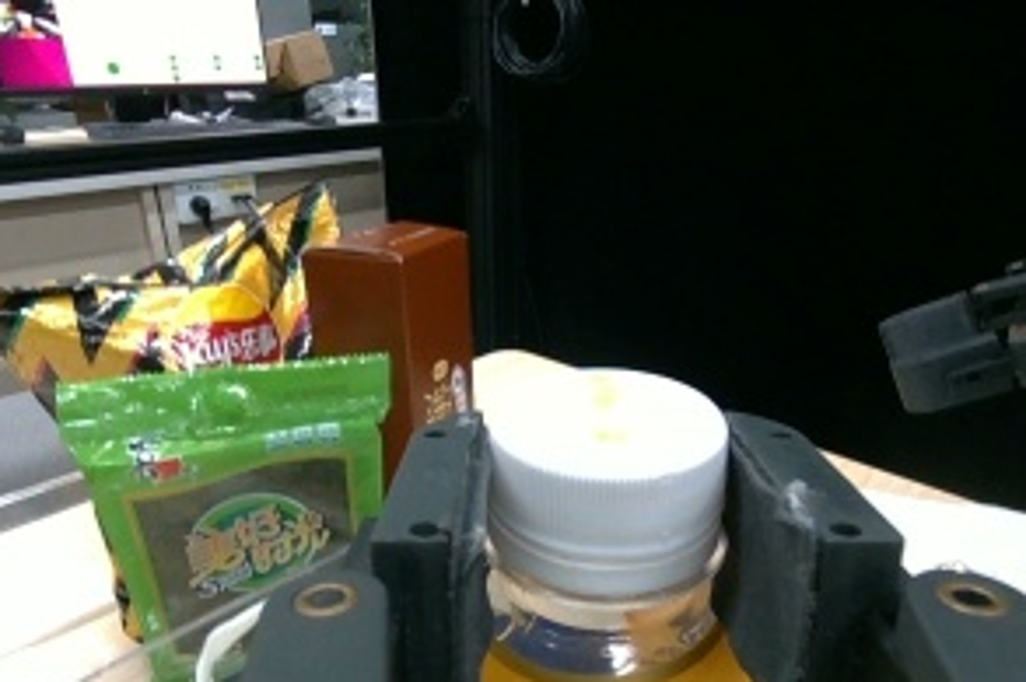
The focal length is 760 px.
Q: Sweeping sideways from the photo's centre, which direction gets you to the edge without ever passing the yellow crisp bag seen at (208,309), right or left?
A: right
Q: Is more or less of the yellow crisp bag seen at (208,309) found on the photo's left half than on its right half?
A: more
